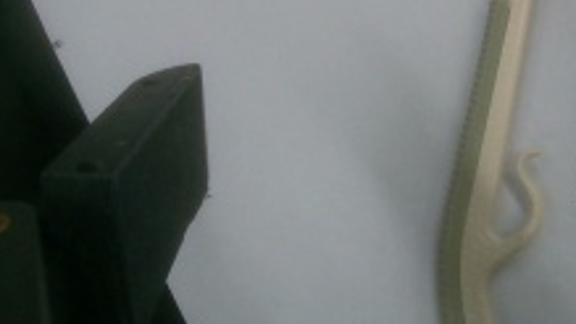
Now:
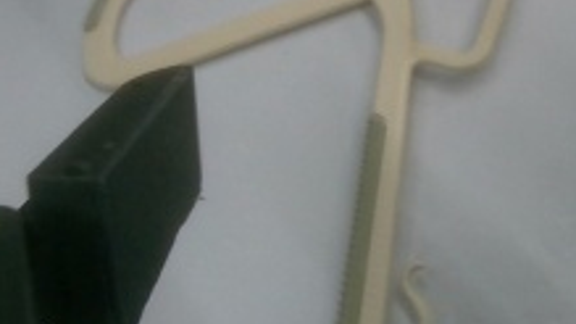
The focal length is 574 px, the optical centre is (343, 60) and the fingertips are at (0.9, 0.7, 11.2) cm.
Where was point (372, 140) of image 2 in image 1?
[493, 23]
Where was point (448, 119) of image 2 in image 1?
out of view
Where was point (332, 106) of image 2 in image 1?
out of view
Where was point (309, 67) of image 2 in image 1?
out of view
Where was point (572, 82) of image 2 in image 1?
out of view
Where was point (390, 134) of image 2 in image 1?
[513, 18]
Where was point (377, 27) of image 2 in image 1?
out of view
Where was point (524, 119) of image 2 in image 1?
out of view
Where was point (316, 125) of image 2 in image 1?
[434, 2]
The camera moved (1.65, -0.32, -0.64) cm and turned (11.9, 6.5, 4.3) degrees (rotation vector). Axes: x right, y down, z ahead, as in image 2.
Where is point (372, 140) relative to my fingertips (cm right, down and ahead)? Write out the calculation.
Same point in image 1: (493, 23)
Lens distortion: small
Corrected for the turn = (493, 23) rotated by (-11.9, -6.5, -4.3) degrees = (427, 134)
Parallax in x = 427 − 372 = 55 px
Pixels from centre = 427 − 343 = 84 px
Depth = (focal length × move right − pixels from centre × move ahead) / parallax = (574 × 1.65 − 84 × (-0.64)) / 55 = (947.1 − (-53.76)) / 55 = 1000.86 / 55 = 18.2 cm
Right of the camera = (x − centre x) × depth / focal length = (372 − 343) × 18.2 / 574 = 0.9 cm
Down from the camera = (y − centre y) × depth / focal length = (140 − 60) × 18.2 / 574 = 2.5 cm
Offset = (right, down, depth) − fingertips = (0.9, 2.5, 18.2) − (0.9, 0.7, 11.2) = (0.0, 1.8, 7.0) cm
Between the fingers? no
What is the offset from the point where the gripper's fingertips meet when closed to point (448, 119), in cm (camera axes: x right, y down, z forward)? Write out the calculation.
Same point in image 1: out of view, so can't triangulate
Depth ≈ 18.2 cm
Right of the camera = (x − centre x) × depth / focal length = (448 − 343) × 18.2 / 574 = 3.3 cm
Down from the camera = (y − centre y) × depth / focal length = (119 − 60) × 18.2 / 574 = 1.9 cm
Offset = (right, down, depth) − fingertips = (3.3, 1.9, 18.2) − (0.9, 0.7, 11.2) = (2.4, 1.2, 7.0) cm
Between the fingers? no
